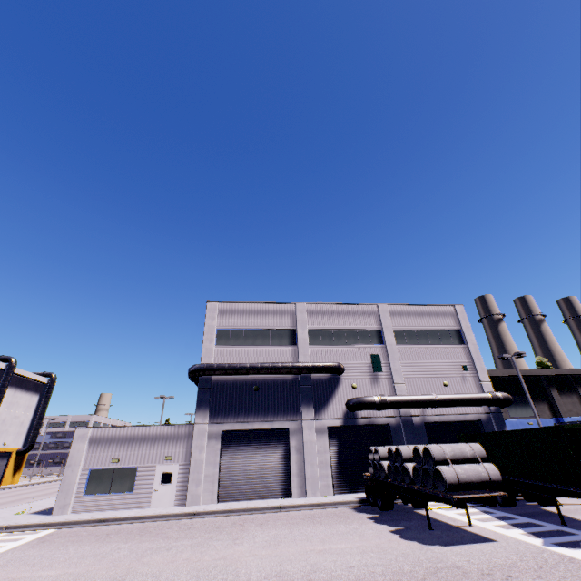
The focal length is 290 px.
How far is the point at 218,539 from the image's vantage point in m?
12.4

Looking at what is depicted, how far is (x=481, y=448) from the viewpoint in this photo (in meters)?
12.1

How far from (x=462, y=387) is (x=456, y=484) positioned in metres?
16.8

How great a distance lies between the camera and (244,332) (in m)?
25.5

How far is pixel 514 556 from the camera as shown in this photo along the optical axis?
9.18 meters

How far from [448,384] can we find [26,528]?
29822 millimetres

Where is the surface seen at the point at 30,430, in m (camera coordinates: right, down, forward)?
(-43.20, 23.30, 48.25)

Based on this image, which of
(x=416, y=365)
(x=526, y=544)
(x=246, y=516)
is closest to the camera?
(x=526, y=544)

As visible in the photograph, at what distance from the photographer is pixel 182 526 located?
15.1 metres

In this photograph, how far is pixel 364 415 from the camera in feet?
76.1

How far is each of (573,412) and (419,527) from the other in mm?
37542

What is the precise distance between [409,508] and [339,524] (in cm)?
521

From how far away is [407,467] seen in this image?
13.7 meters

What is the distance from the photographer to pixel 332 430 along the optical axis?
22.7m

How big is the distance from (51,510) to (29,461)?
3446 inches

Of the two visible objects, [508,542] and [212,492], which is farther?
[212,492]

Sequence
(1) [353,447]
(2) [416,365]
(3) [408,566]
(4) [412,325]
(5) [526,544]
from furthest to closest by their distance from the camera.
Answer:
(4) [412,325], (2) [416,365], (1) [353,447], (5) [526,544], (3) [408,566]

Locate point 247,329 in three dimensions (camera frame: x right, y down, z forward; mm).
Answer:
(-3799, 3479, 25594)

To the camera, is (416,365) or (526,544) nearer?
(526,544)

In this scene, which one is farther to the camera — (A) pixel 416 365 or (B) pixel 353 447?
(A) pixel 416 365

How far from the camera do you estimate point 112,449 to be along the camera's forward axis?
20.1 meters

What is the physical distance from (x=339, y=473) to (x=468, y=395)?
12.1m

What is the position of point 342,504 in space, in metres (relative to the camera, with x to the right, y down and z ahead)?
(3.25, 13.33, 18.11)
